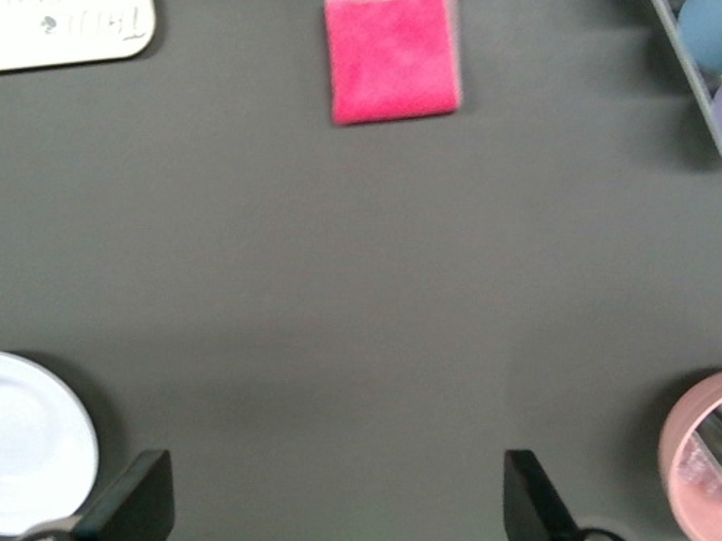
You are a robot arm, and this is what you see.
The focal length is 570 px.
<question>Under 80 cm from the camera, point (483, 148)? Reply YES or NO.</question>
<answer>YES</answer>
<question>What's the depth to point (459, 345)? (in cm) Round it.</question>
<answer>60 cm</answer>
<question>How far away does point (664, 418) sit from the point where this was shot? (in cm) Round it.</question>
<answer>60 cm</answer>
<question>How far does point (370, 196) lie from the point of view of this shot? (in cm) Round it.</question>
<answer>57 cm</answer>
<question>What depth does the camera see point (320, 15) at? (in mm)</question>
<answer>535 mm</answer>
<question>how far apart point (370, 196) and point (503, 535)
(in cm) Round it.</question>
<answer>42 cm</answer>
